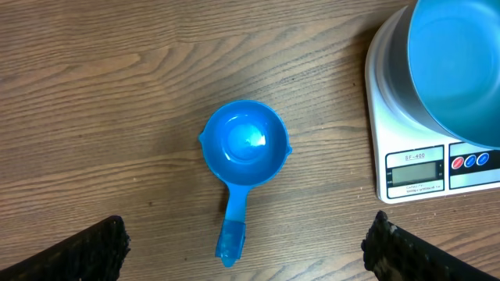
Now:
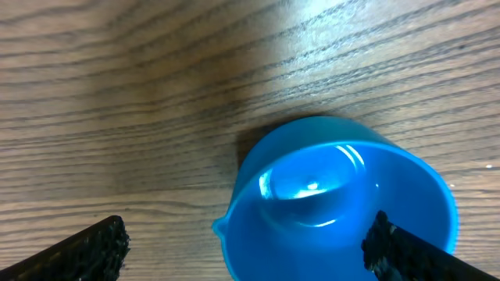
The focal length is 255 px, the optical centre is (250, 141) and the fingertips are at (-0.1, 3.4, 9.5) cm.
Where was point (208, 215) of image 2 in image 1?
[197, 164]
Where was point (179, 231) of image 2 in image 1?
[182, 176]
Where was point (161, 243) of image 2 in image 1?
[172, 185]
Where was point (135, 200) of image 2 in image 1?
[161, 159]
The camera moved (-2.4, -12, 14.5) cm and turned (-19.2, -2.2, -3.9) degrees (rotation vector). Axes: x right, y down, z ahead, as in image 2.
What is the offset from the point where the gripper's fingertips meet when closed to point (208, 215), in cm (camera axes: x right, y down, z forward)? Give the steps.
Same point in image 1: (197, 164)
Lens distortion: small
Corrected for the turn = (197, 164) rotated by (19.2, 2.2, 3.9) degrees = (207, 74)
Shift in y = 74 - 215 = -141 px
Pixels from centre = 74 - 141 = -67 px
Depth = (focal length * move down - pixels from centre * move ahead) / shift = (255 * (-12) - (-67) * 14.5) / (-141) = (-3060 - (-971.5)) / (-141) = -2088.5 / (-141) = 14.8 cm
Right of the camera = (x - centre x) * depth / focal length = (208 - 250) * 14.8 / 255 = -2.4 cm
Down from the camera = (y - centre y) * depth / focal length = (215 - 141) * 14.8 / 255 = 4.3 cm
From the fingertips = (right, down, depth) - fingertips = (-2.4, 4.3, 14.8) - (-0.1, 3.4, 9.5) = (-2.3, 0.9, 5.3) cm
Between the fingers? no
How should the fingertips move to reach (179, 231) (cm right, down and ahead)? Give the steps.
Same point in image 1: (182, 176)
Lens distortion: small
Corrected for the turn = (182, 176) rotated by (19.2, 2.2, 3.9) degrees = (192, 85)
Shift in y = 85 - 231 = -146 px
Pixels from centre = 85 - 141 = -56 px
Depth = (focal length * move down - pixels from centre * move ahead) / shift = (255 * (-12) - (-56) * 14.5) / (-146) = (-3060 - (-812)) / (-146) = -2248 / (-146) = 15.4 cm
Right of the camera = (x - centre x) * depth / focal length = (179 - 250) * 15.4 / 255 = -4.3 cm
Down from the camera = (y - centre y) * depth / focal length = (231 - 141) * 15.4 / 255 = 5.4 cm
From the fingertips = (right, down, depth) - fingertips = (-4.3, 5.4, 15.4) - (-0.1, 3.4, 9.5) = (-4.2, 2.0, 5.9) cm
Between the fingers? no
